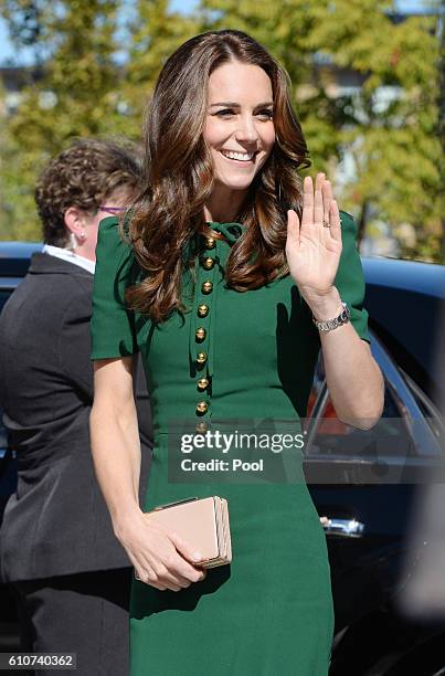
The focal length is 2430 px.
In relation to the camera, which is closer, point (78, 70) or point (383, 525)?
point (383, 525)

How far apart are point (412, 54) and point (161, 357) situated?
18743 millimetres

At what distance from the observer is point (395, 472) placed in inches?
241

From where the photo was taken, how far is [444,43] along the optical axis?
16453mm

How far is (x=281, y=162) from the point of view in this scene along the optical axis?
465 cm

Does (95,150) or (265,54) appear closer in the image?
(265,54)

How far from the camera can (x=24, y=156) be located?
1041 inches

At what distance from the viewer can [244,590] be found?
427 cm

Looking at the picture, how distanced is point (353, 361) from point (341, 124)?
19.9 meters

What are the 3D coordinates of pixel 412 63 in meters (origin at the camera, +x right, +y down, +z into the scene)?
(1.78, -2.57, 22.73)

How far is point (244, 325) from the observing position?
4.37 meters

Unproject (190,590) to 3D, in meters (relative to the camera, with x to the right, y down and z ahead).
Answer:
(-0.06, 0.45, 4.29)

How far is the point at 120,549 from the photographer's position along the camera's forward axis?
5703 millimetres

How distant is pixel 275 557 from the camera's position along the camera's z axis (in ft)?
14.0

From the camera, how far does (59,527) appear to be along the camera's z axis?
5.70 metres

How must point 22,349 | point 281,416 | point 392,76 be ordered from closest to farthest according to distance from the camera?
point 281,416
point 22,349
point 392,76

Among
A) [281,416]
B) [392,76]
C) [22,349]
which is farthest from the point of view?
[392,76]

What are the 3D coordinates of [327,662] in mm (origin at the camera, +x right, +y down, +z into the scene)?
(188, 581, 4352)

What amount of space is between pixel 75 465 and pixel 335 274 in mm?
1776

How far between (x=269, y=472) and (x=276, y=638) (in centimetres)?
32

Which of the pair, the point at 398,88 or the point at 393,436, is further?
the point at 398,88

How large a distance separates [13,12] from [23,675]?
2251 centimetres

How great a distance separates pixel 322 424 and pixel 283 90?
1818 mm
